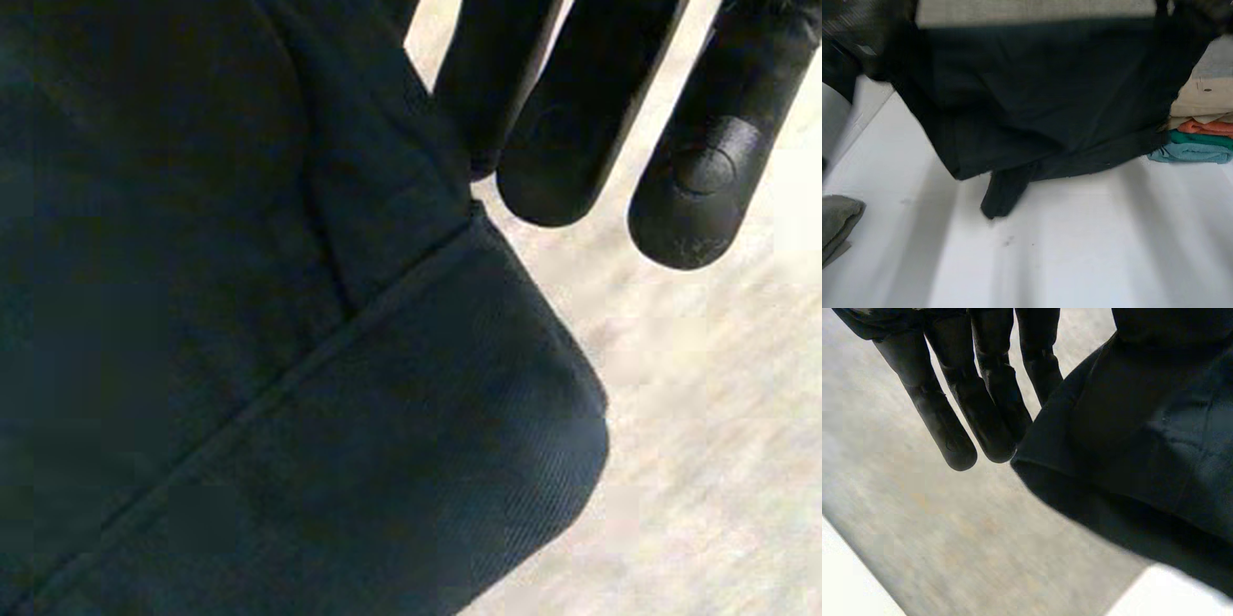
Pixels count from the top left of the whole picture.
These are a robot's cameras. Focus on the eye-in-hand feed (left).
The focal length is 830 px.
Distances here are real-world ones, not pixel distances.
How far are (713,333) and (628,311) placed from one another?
6.6 cm

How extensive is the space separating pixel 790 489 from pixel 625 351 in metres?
0.152

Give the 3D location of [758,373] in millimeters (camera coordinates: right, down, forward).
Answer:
(260, 48, 618)

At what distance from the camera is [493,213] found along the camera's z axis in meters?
0.692

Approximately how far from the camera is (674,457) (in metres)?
0.631

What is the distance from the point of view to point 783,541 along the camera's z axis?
23.74 inches

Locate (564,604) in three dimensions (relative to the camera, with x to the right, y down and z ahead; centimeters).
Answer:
(11.7, 22.4, 64.4)

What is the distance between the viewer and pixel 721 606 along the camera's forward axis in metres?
0.611

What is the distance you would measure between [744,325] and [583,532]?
7.91 inches

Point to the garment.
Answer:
(83,272)

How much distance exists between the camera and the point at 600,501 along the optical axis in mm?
645

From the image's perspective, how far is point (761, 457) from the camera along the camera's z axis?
24.10 inches

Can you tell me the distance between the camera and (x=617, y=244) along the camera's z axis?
2.159 ft

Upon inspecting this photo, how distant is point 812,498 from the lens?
60.0cm
